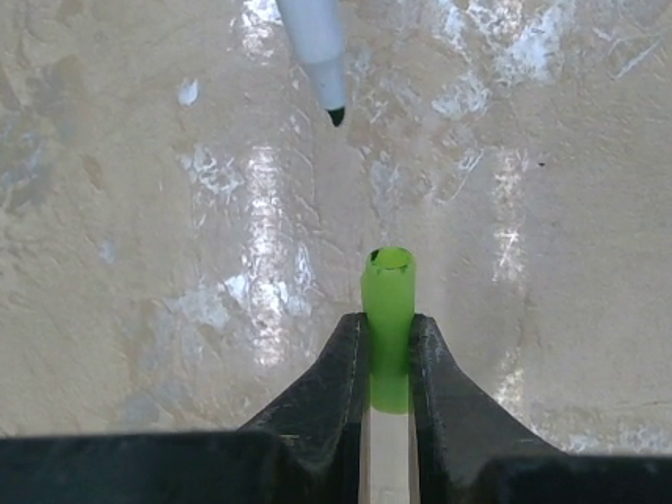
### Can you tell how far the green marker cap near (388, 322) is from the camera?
Roughly 13.5cm

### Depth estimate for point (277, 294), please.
Roughly 24.5cm

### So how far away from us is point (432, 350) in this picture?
Roughly 11.4cm

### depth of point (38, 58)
Roughly 25.1cm

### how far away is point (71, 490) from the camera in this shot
Roughly 3.3cm

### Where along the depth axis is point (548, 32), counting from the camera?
Roughly 22.2cm

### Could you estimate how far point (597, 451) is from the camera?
Roughly 23.2cm

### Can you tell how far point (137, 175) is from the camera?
Roughly 24.9cm

